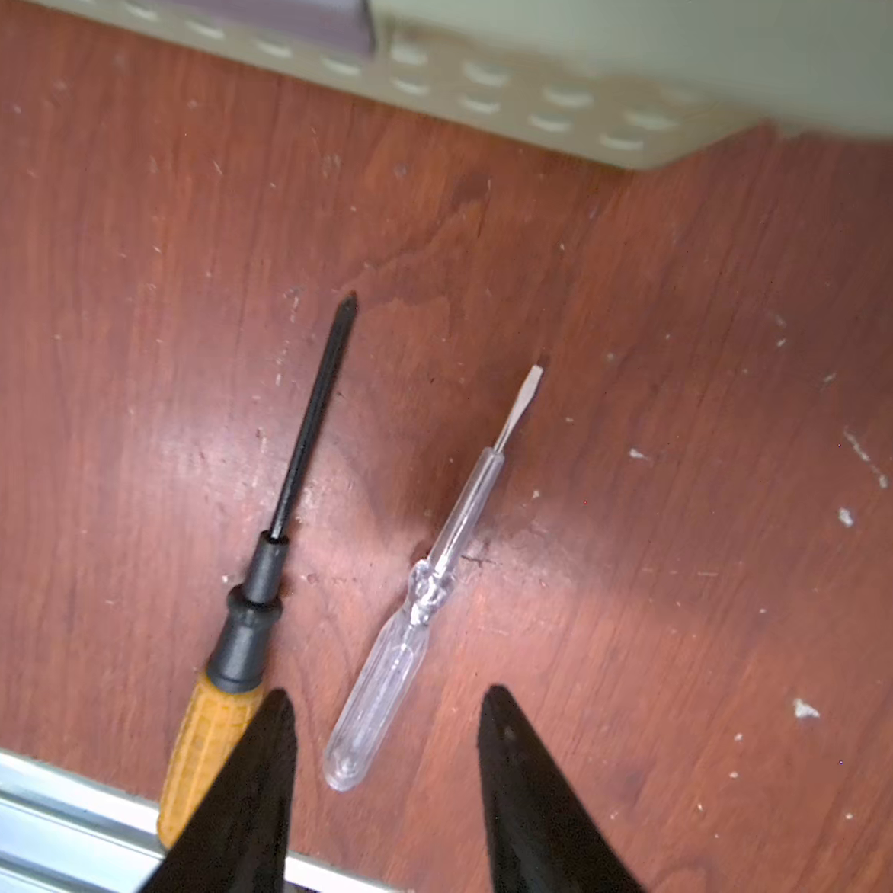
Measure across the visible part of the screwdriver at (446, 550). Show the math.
Real span ≈ 13.0 cm
Edge pixels: (333, 788), (536, 364)
Span in the image = √((536 - 333)² + (788 - 364)²) = 470 px
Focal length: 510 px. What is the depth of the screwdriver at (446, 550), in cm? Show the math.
Depth = focal length · real span / span in the image = 510 · 13.0 / 470 = 14.1 cm
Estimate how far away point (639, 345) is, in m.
0.13
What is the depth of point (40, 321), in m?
0.14
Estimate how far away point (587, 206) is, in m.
0.13
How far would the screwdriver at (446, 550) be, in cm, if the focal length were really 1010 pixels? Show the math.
Depth = focal length · real span / span in the image = 1010 · 13.0 / 470 = 27.9 cm
